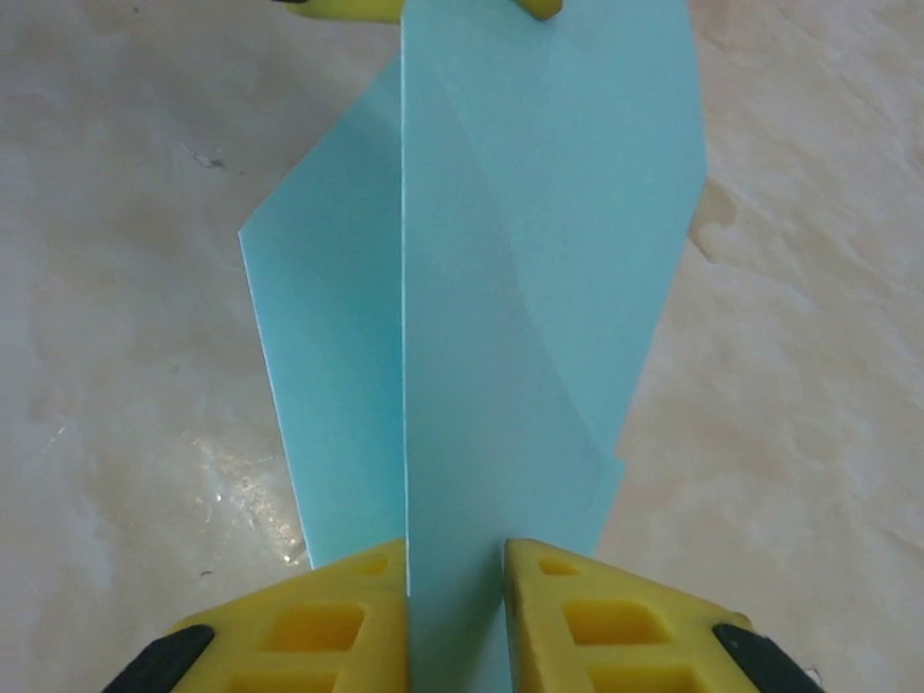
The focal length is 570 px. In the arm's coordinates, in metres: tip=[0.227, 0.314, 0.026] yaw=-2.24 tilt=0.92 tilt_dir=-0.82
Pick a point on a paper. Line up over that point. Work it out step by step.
Paper: pixel (322, 241)
Going straight down, the gripper lands at: (466, 567)
Error right in the image ≈ -0.031 m
Error up in the image ≈ 0.071 m
Image right, in the arm's axes = (cos(yaw), sin(yaw)) = (cos(-2.24), sin(-2.24)) = (-0.620, -0.784)
Image up, in the arm's axes = (-sin(yaw), cos(yaw)) = (0.784, -0.620)
Move = error right * image right + error up * image up = -0.031 * (-0.620, -0.784) + 0.071 * (0.784, -0.620) = (0.075, -0.020) m
New position = tip + move = (0.227, 0.314) + (0.075, -0.020) = (0.302, 0.294) m
Length of the move = sqrt(0.075^2 + (-0.020)^2) = 0.078 m
Lined up already (within 0.02 m)? 0.078 >= 0.02, so no
